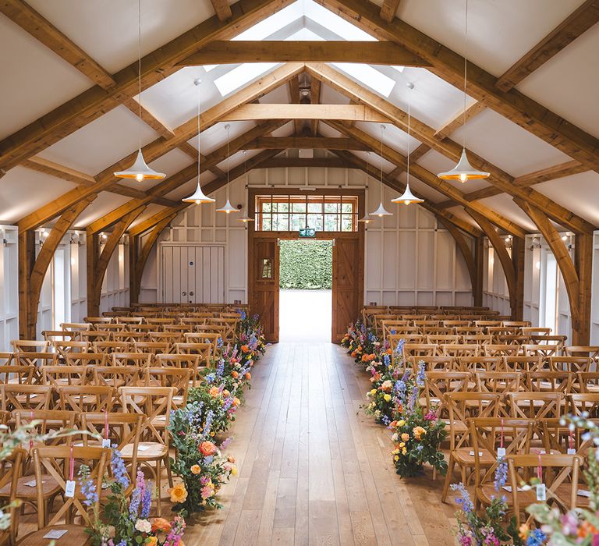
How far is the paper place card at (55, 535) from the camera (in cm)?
353.7
